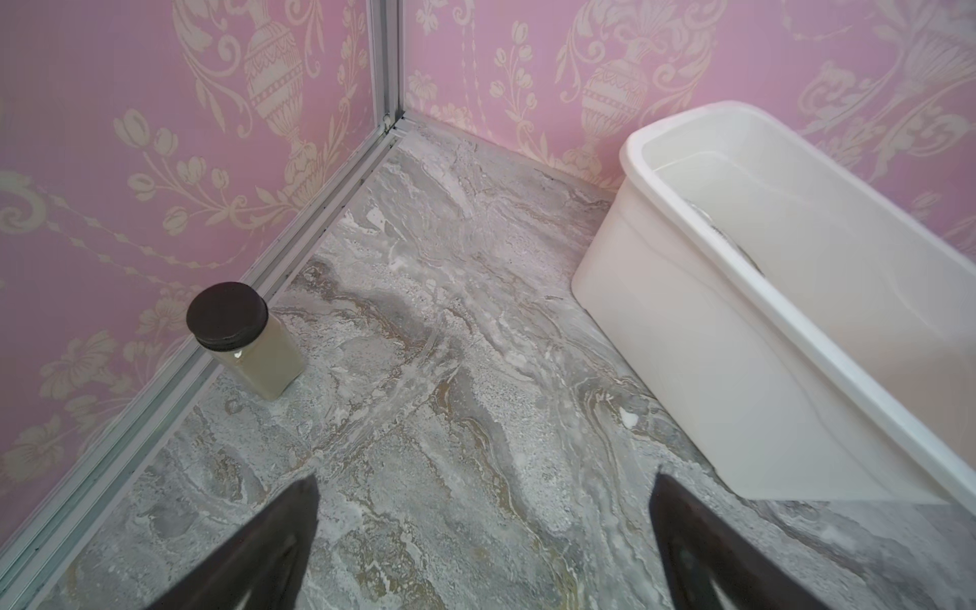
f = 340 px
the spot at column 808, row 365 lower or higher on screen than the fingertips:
Higher
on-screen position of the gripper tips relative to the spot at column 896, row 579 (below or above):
Above
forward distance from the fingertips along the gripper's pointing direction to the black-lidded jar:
130 mm
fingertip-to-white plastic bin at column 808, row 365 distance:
251 mm
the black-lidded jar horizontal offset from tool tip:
Left: 156 mm
